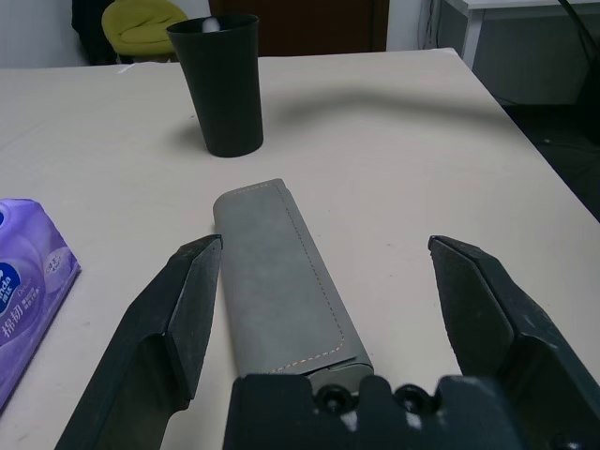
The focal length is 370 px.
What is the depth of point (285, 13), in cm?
178.2
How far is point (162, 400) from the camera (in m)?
0.08
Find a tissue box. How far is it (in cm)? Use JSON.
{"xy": [38, 264], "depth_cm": 21.0}
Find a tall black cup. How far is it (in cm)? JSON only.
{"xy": [219, 60], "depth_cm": 30.6}
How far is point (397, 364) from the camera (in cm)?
18.3
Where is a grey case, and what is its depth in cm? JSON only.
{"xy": [291, 323], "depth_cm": 17.3}
